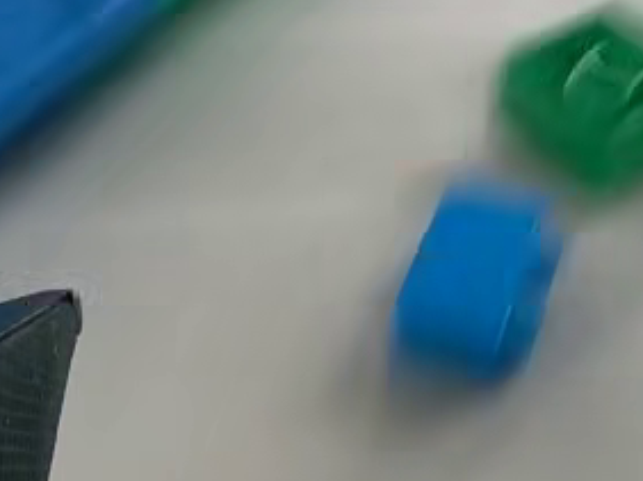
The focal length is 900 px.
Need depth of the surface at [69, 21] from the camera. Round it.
18 cm
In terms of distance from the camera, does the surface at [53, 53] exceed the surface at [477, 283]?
yep
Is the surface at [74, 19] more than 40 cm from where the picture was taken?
nope
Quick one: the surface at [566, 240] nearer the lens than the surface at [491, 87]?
yep
